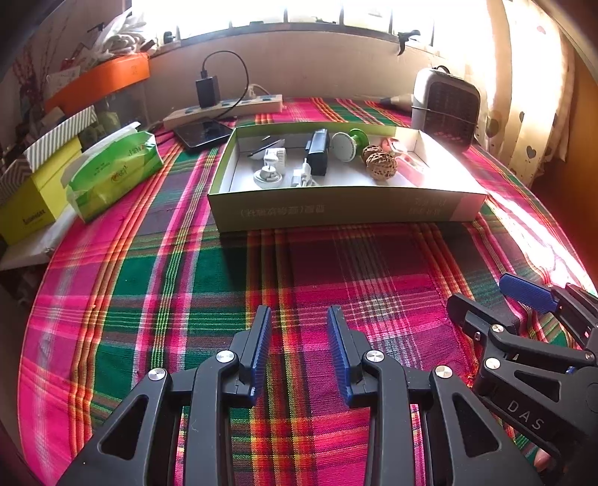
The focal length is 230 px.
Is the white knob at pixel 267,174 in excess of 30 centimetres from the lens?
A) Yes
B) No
B
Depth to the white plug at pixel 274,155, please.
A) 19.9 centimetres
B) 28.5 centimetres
A
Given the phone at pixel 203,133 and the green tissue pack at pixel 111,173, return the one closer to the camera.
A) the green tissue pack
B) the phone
A
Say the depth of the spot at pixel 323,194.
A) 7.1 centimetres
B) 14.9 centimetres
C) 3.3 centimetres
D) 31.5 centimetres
B
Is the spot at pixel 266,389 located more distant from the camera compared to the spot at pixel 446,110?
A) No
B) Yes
A
